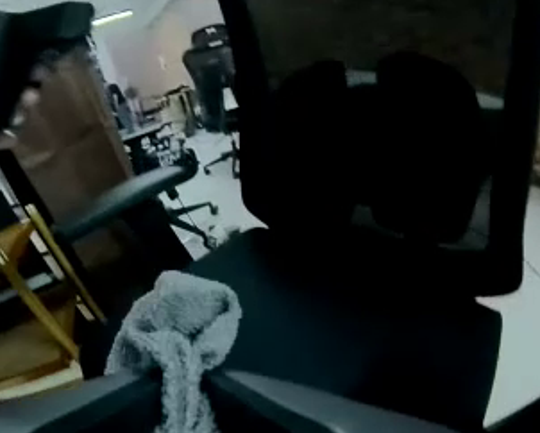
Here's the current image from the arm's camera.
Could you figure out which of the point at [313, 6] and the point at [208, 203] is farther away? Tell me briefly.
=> Probably the point at [208, 203].
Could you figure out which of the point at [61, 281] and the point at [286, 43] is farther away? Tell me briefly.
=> Probably the point at [61, 281].
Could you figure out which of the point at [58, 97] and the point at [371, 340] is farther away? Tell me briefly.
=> Probably the point at [58, 97].
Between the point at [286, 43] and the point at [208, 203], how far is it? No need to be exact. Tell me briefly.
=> They're about 1546 millimeters apart.
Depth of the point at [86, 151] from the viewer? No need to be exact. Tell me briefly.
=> Its depth is about 562 millimeters.
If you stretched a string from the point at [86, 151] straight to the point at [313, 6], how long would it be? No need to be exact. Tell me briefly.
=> Around 580 millimeters, point to point.
